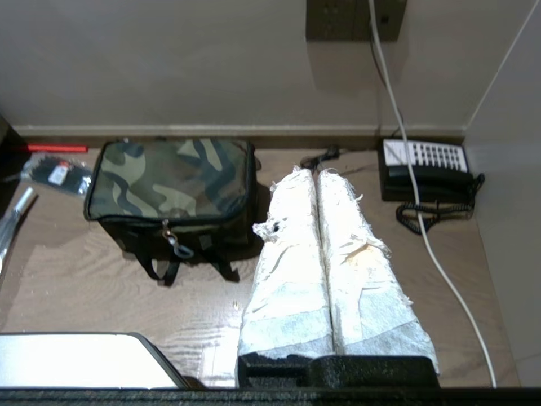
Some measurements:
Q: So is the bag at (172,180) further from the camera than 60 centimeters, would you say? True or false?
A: True.
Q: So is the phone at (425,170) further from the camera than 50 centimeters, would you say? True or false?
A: True.
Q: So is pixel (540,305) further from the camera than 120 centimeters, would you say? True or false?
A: False.
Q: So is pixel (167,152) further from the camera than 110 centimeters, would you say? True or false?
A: False.
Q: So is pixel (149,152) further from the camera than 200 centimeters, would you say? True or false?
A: False.
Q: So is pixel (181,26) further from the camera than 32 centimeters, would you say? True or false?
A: True.
